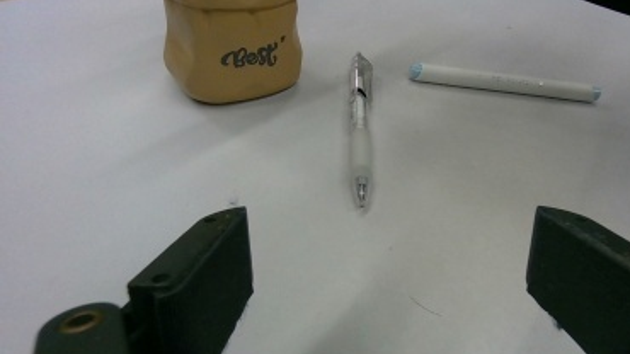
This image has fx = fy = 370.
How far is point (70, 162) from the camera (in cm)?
19.0
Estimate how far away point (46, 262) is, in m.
0.15
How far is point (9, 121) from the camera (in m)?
0.20
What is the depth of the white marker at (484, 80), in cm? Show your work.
Real size ≈ 14.8 cm
Edge pixels: (409, 71), (600, 95)
Size in pixels = sqrt((600 - 409)^2 + (95 - 71)^2) = 193 px
Distance from the camera = focal length * real size / size in pixels = 370 * 14.8 / 193 = 28.4 cm
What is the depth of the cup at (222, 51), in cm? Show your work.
Real size ≈ 8.0 cm
Edge pixels: (164, 51), (300, 51)
Size in pixels = 300 - 164 = 136 px
Distance from the camera = focal length * real size / size in pixels = 370 * 8.0 / 136 = 21.8 cm
